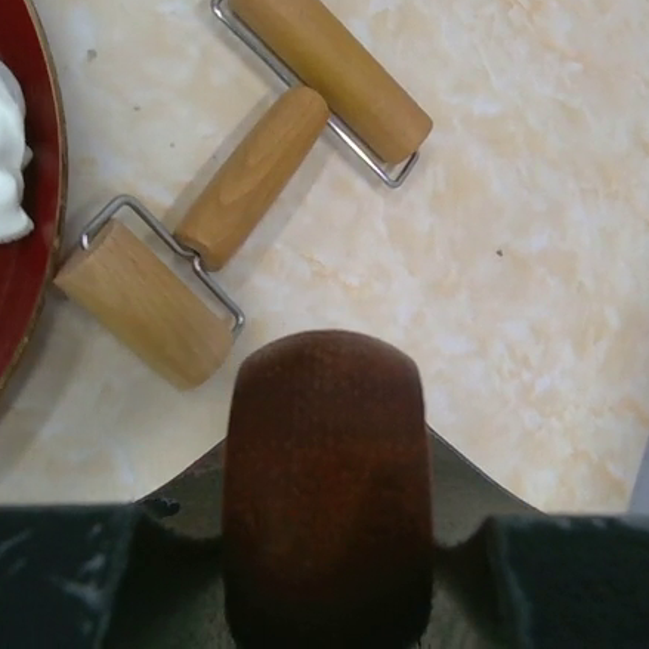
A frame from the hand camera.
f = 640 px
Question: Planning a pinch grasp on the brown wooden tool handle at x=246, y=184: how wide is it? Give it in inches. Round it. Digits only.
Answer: 1

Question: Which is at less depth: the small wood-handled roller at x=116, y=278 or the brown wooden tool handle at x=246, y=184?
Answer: small wood-handled roller

